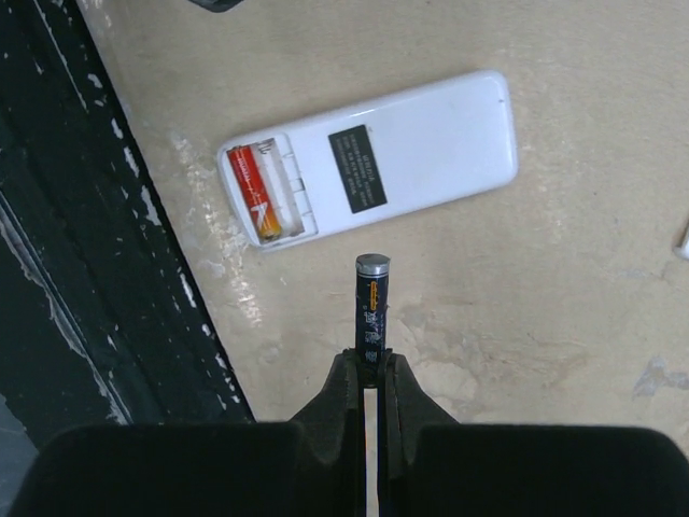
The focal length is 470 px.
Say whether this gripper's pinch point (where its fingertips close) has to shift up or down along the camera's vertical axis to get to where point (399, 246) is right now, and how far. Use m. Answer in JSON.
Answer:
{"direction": "up", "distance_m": 0.035}

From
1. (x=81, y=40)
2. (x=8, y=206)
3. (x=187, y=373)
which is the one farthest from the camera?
(x=187, y=373)

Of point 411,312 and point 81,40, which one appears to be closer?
point 81,40

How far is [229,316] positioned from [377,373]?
0.157m

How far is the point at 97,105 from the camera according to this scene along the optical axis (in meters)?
0.209

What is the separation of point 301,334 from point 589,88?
193mm

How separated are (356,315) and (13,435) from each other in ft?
0.757

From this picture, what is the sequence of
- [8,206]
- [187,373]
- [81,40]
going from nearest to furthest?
[81,40] → [8,206] → [187,373]

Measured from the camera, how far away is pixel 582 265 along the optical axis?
25.3cm

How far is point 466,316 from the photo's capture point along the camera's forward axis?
260 millimetres

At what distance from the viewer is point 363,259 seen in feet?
0.453

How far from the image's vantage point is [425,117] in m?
0.202

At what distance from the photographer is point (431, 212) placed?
0.777 ft

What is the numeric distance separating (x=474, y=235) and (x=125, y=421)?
0.705ft

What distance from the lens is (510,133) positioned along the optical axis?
0.207m

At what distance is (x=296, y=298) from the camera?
0.251 meters

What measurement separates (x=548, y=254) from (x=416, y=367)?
0.324 feet

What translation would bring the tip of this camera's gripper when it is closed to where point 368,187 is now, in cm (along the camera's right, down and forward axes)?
(0.2, -6.0, 6.5)

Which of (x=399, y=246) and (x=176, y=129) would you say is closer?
(x=176, y=129)

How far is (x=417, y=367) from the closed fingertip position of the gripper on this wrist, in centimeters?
13.3

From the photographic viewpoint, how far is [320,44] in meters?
0.206

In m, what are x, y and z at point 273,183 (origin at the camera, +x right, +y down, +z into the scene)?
(-0.031, -0.033, 0.213)

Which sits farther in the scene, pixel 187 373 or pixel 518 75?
pixel 187 373

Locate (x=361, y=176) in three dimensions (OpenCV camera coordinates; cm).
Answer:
(0.8, -3.7, 21.0)

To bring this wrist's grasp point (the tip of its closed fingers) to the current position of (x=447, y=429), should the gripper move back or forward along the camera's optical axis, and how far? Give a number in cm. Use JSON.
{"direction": "back", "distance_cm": 11.3}

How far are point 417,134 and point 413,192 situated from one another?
0.026 metres

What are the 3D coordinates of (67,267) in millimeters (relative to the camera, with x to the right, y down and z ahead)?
(-133, 5, 234)
